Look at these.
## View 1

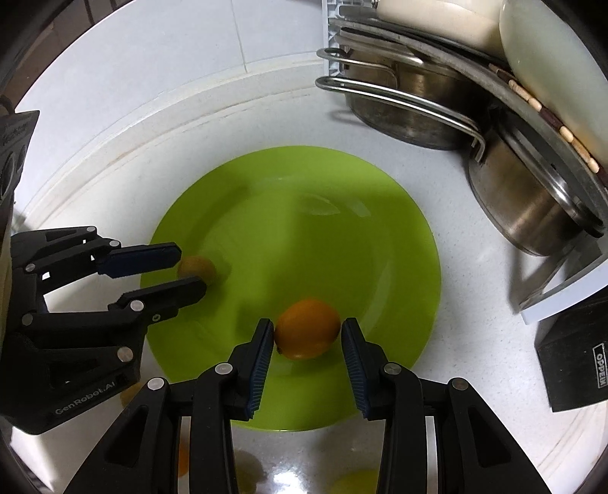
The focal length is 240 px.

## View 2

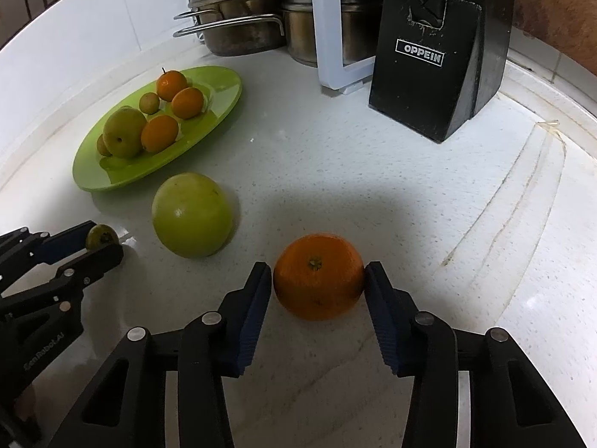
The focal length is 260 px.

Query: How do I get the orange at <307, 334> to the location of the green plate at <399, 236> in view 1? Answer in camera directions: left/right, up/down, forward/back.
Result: 7 centimeters right, then 5 centimeters up, then 4 centimeters forward.
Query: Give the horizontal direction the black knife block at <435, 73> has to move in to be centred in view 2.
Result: Left.
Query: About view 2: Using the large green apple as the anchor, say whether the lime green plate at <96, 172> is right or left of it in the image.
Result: Left.
